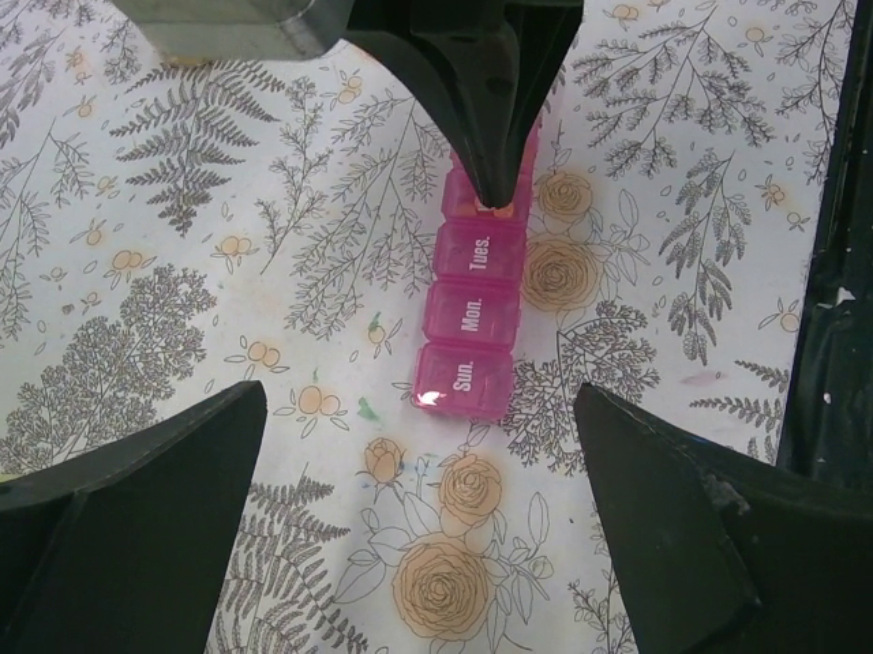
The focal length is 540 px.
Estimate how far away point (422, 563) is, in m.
0.220
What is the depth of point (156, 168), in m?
0.296
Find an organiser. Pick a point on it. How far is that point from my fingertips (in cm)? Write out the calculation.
Where the fingertips would meet: pixel (420, 396), depth ≈ 14.9 cm
Organiser: pixel (474, 296), depth ≈ 22.8 cm
Forward = object depth − fingertip depth = 22.8 − 14.9 = 7.9 cm
Right of the fingertips ≈ 2.2 cm
Down from the fingertips ≈ -3.3 cm
Total distance = √(forward² + right² + down²) = √(7.9² + 2.2² + (-3.3)²) = 8.8 cm
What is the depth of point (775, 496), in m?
0.072
